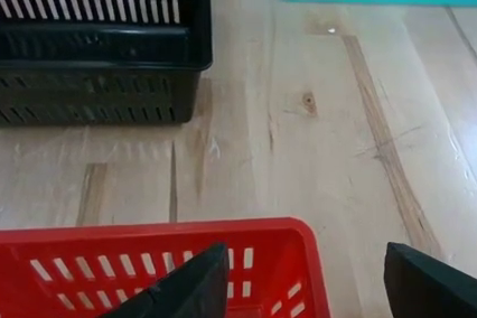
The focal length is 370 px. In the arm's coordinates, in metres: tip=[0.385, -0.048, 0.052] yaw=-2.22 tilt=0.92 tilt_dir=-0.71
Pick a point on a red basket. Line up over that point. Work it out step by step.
Red basket: at (28, 281)
Going straight down, the gripper lands at: (309, 272)
Offset right in the image: about -0.095 m
Offset up in the image: about -0.001 m
Image right, in the arm's axes = (cos(yaw), sin(yaw)) = (cos(-2.22), sin(-2.22)) = (-0.605, -0.797)
Image up, in the arm's axes = (-sin(yaw), cos(yaw)) = (0.797, -0.605)
Move = offset right * image right + offset up * image up = -0.095 * (-0.605, -0.797) + (-0.001) * (0.797, -0.605) = (0.057, 0.076) m
Target = tip + move = (0.385, -0.048) + (0.057, 0.076) = (0.442, 0.028) m
Length of the move = sqrt(0.057^2 + 0.076^2) = 0.095 m
Already lined up (within 0.02 m)? 0.095 >= 0.02, so no
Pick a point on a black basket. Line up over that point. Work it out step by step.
Black basket: at (130, 46)
Going straight down, the gripper lands at: (309, 272)
Offset right in the image: about -0.104 m
Offset up in the image: about 0.171 m
Image right, in the arm's axes = (cos(yaw), sin(yaw)) = (cos(-2.22), sin(-2.22)) = (-0.605, -0.797)
Image up, in the arm's axes = (-sin(yaw), cos(yaw)) = (0.797, -0.605)
Move = offset right * image right + offset up * image up = -0.104 * (-0.605, -0.797) + 0.171 * (0.797, -0.605) = (0.199, -0.021) m
Target = tip + move = (0.385, -0.048) + (0.199, -0.021) = (0.584, -0.069) m
Length of the move = sqrt(0.199^2 + (-0.021)^2) = 0.200 m
Already lined up (within 0.02 m)? 0.200 >= 0.02, so no
